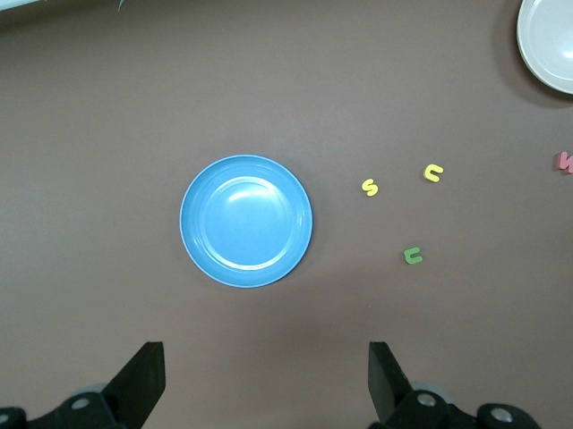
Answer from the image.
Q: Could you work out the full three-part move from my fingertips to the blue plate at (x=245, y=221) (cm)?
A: 5.7 centimetres left; 2.5 centimetres up; 37.2 centimetres forward.
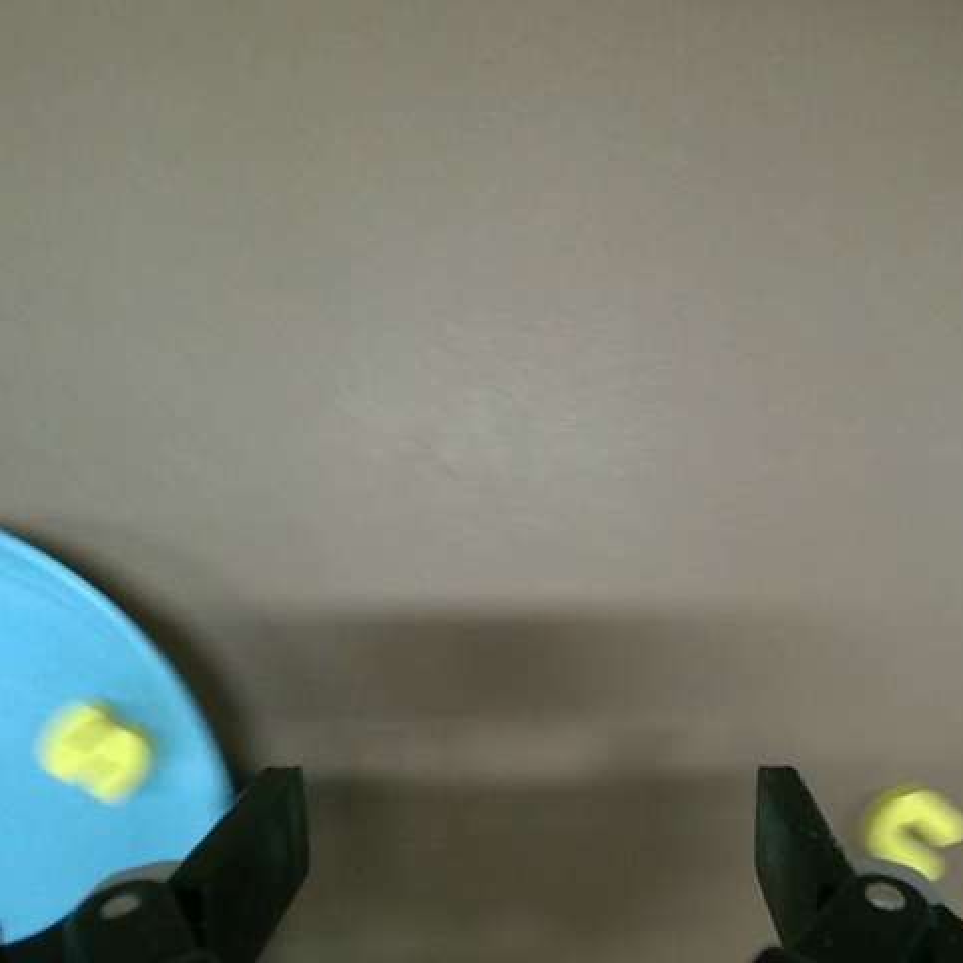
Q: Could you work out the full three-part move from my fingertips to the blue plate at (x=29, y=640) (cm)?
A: 13.7 centimetres left; 1.9 centimetres up; 4.2 centimetres forward.
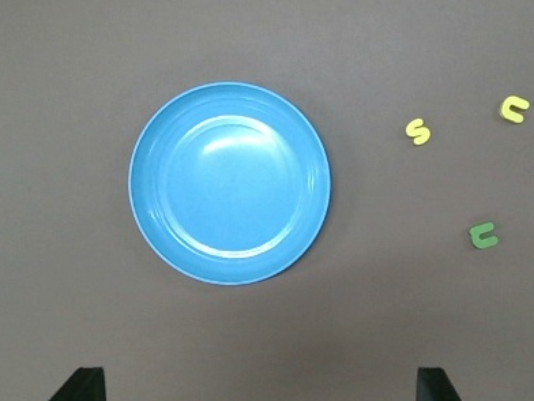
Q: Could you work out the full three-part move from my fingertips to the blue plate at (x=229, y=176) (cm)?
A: 5.7 centimetres left; 3.2 centimetres up; 37.2 centimetres forward.
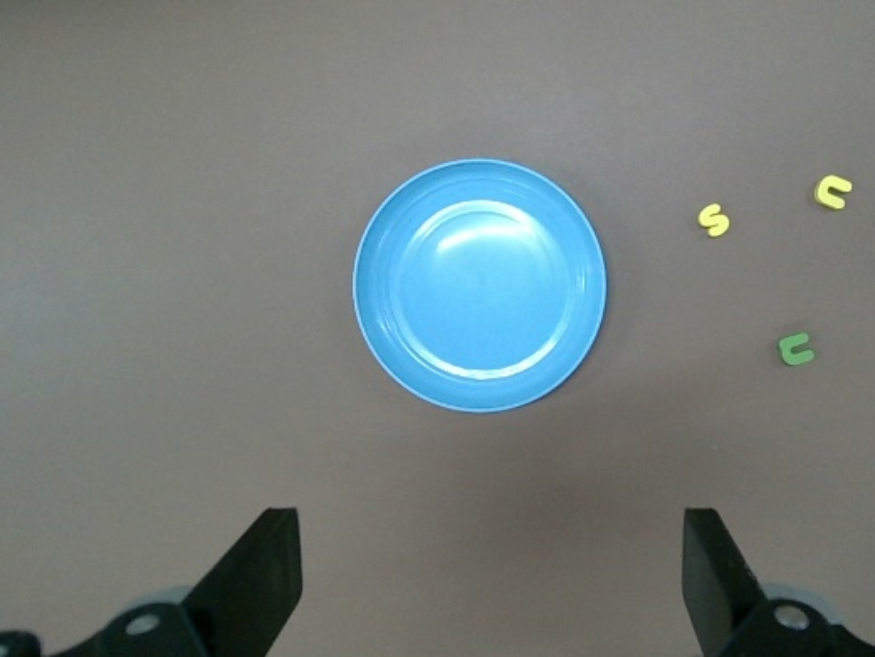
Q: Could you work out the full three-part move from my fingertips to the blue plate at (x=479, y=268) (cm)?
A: 3.5 centimetres left; 3.7 centimetres up; 36.5 centimetres forward.
